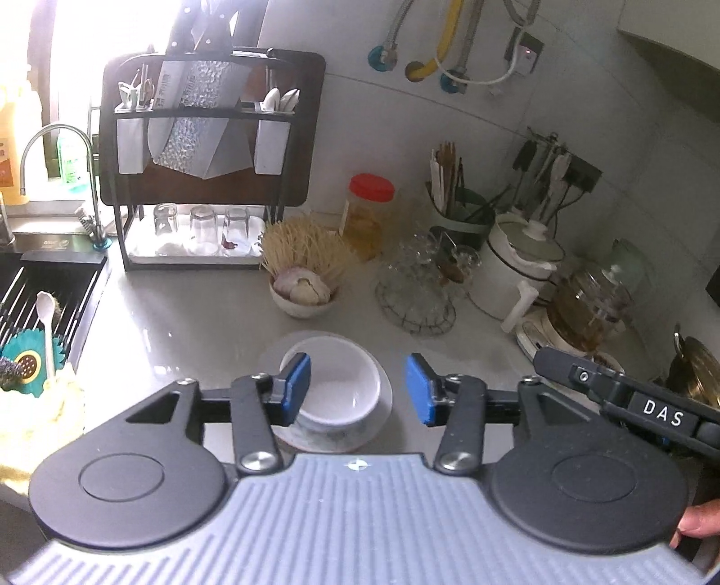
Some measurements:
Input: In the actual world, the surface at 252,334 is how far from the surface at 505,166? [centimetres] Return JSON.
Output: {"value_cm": 68.9}
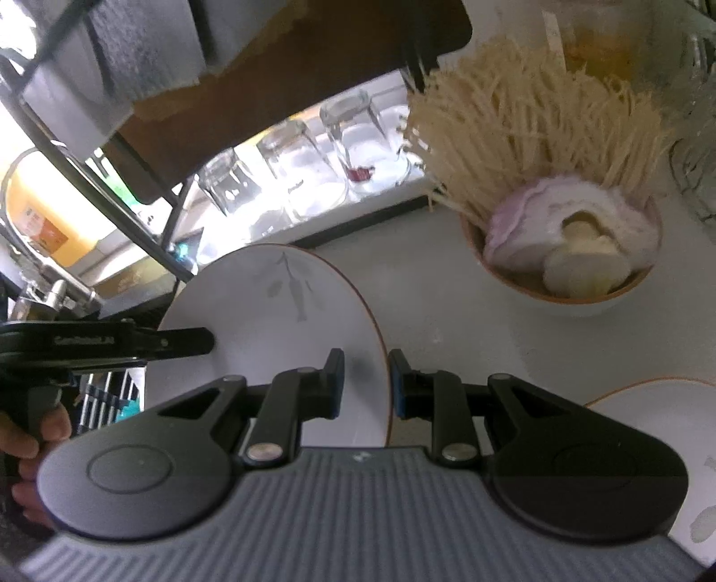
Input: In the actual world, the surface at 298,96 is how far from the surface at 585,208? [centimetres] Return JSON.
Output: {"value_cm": 24.7}
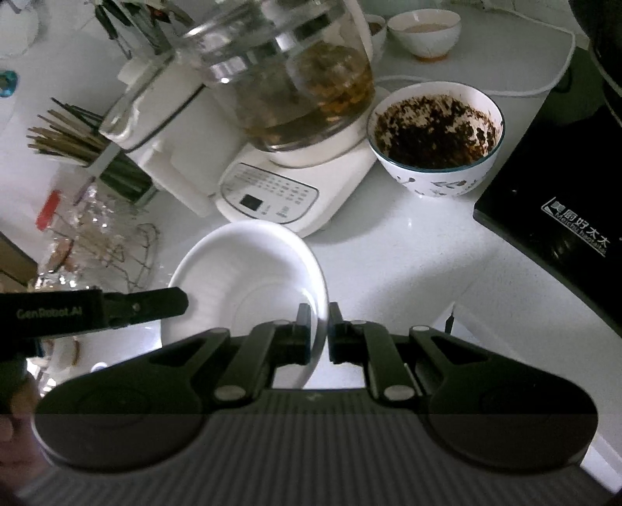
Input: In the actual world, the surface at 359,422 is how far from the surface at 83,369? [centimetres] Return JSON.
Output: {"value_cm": 54.5}
